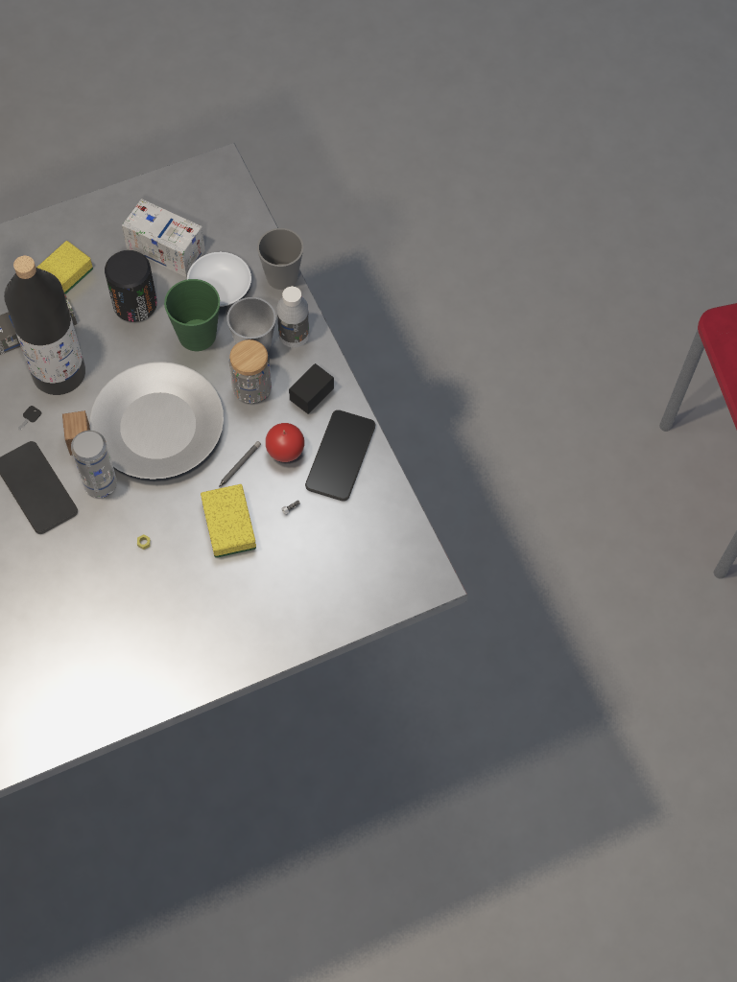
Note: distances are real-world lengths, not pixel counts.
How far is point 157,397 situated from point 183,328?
0.124 meters

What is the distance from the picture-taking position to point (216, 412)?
2.476m

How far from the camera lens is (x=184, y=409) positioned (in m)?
2.496

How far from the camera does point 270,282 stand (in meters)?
2.594

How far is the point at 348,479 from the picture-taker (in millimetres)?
2441

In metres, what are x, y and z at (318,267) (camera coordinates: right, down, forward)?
(-0.123, -0.546, 3.753)

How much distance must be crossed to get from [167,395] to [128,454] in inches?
4.84

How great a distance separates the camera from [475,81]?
4.013 meters

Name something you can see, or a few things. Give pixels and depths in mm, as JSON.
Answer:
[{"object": "bottle", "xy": [293, 318], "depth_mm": 2477}, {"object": "box", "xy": [163, 237], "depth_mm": 2560}]

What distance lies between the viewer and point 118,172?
12.686 feet

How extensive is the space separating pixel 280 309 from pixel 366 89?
1699 mm

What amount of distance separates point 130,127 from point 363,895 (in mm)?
2023

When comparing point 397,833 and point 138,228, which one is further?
point 397,833

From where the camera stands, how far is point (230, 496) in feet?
7.873

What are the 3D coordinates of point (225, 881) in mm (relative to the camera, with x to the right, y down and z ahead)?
(-287, 789, 3104)

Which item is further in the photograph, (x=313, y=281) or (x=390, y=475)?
(x=313, y=281)

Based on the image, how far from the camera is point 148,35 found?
13.324 feet

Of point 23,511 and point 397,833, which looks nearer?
point 23,511
